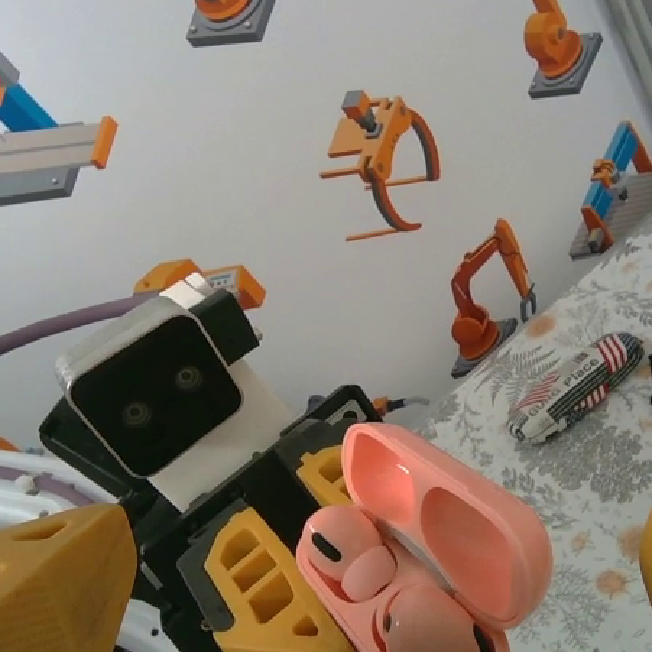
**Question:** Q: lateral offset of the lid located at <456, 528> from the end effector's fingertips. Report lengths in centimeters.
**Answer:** 1.3 centimeters to the right

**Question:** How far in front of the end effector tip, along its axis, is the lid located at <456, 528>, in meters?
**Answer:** 0.012 meters

